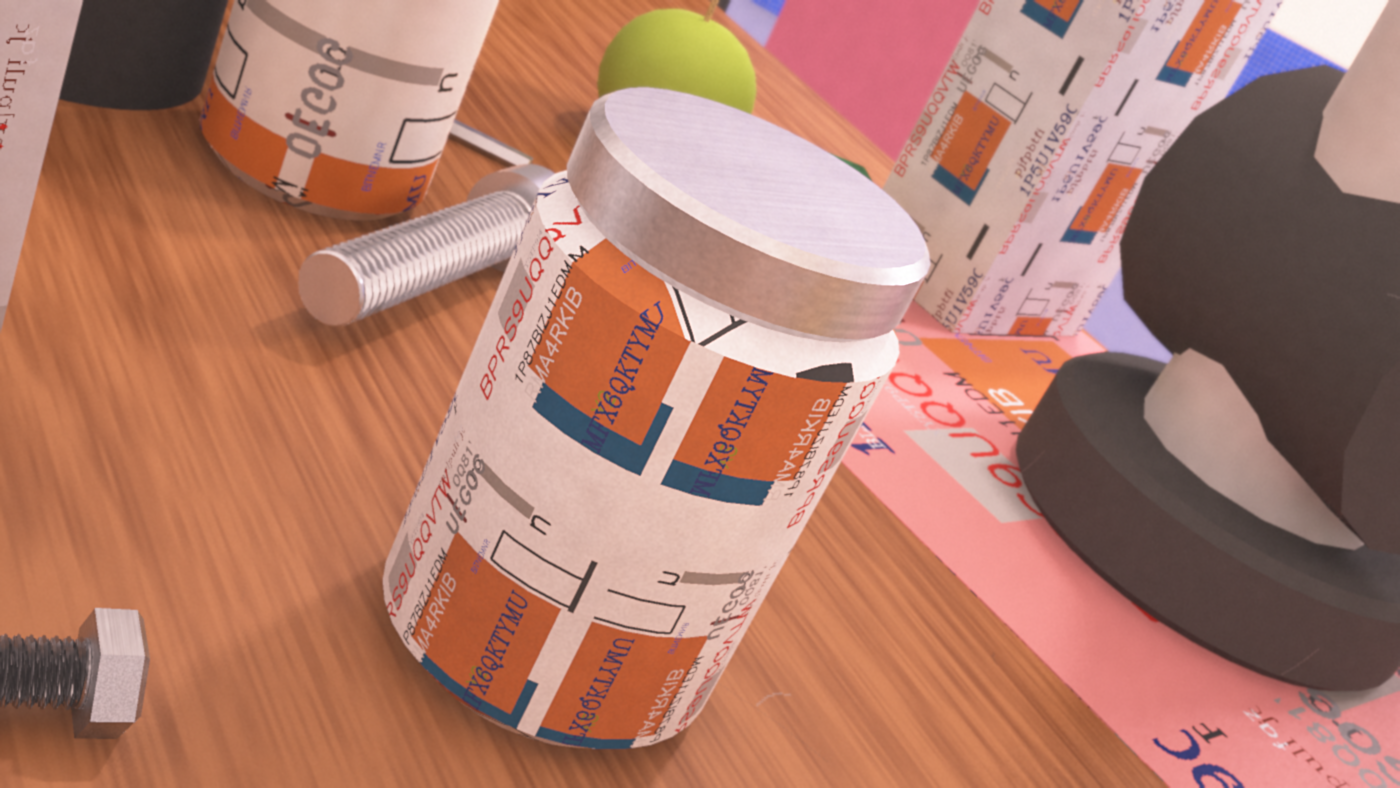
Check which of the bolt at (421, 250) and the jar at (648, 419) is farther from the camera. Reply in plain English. As for the bolt at (421, 250) and the jar at (648, 419), the farther away is the bolt.
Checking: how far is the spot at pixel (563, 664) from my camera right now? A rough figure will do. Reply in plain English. In this image, the depth of the spot at pixel (563, 664) is roughly 11 inches.
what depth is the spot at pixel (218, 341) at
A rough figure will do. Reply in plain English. The distance from the camera to the spot at pixel (218, 341) comes out to 14 inches.
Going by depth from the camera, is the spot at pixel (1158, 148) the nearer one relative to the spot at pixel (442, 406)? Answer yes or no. no
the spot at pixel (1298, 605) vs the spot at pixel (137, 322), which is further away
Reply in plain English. Of the two, the spot at pixel (1298, 605) and the spot at pixel (137, 322), the farther is the spot at pixel (1298, 605).
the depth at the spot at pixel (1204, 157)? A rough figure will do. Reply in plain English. The spot at pixel (1204, 157) is at a depth of 18 inches.
